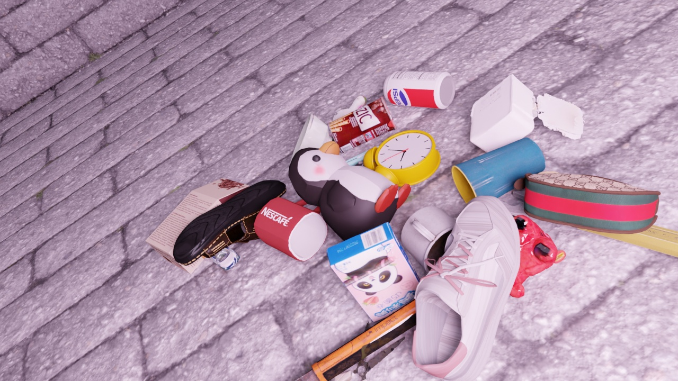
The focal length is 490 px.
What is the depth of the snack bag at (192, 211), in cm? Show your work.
Opposite edges: (229, 179), (167, 259)
True size ≈ 20.7 cm
Apparent size = √((229 − 167)² + (259 − 179)²) = 101 px
Depth = focal length × true size / apparent size = 490 × 20.7 / 101 = 100.4 cm
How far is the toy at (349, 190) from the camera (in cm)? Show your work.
Opposite edges: (290, 163), (390, 221)
True size ≈ 18.6 cm
Apparent size = √((390 − 290)² + (221 − 163)²) = 116 px
Depth = focal length × true size / apparent size = 490 × 18.6 / 116 = 78.6 cm
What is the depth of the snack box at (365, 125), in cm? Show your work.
Opposite edges: (332, 139), (388, 112)
True size ≈ 12.4 cm
Apparent size = √((388 − 332)² + (139 − 112)²) = 62 px
Depth = focal length × true size / apparent size = 490 × 12.4 / 62 = 98.0 cm
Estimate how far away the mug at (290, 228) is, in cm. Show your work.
Opposite edges: (260, 210), (323, 243)
True size ≈ 12.4 cm
Apparent size = √((323 − 260)² + (243 − 210)²) = 71 px
Depth = focal length × true size / apparent size = 490 × 12.4 / 71 = 85.6 cm
